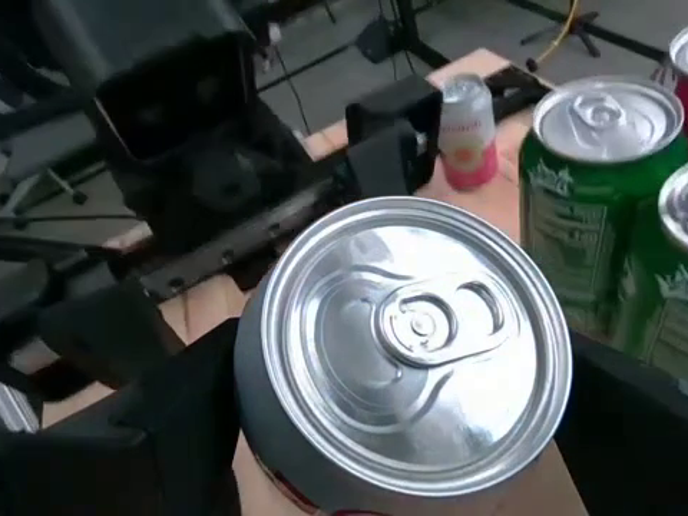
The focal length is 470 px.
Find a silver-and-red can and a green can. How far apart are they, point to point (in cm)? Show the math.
Silver-and-red can: at (467, 115), depth ≈ 48.7 cm
Green can: at (604, 149), depth ≈ 17.7 cm
Difference across the image ≈ 11.1 cm
Depth difference = 48.7 - 17.7 = 31.0 cm
Straight-line distance = √(difference across the image² + depth difference²) = √(11.1² + 31.0²) = 32.9 cm
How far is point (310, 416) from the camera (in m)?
0.07
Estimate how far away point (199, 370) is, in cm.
7.7
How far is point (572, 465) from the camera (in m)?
0.09
